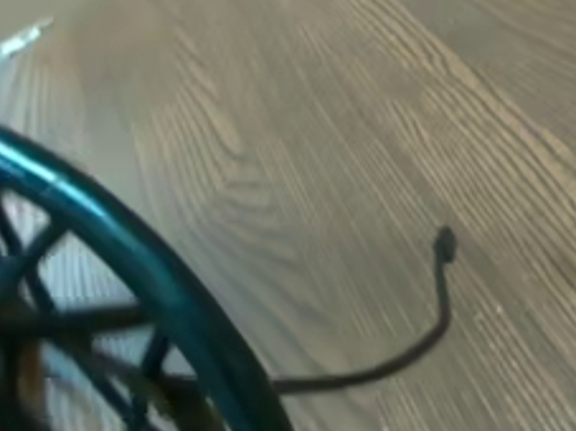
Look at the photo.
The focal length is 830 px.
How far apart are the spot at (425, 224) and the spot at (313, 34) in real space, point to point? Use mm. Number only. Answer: 263
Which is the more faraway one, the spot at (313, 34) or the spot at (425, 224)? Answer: spot at (313, 34)
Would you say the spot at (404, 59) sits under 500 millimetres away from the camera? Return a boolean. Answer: False
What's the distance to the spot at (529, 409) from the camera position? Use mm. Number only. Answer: 364
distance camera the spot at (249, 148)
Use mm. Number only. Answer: 603
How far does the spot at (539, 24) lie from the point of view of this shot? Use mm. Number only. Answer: 546
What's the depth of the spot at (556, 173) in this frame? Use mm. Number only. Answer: 448
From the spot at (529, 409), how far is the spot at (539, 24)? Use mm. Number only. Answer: 289
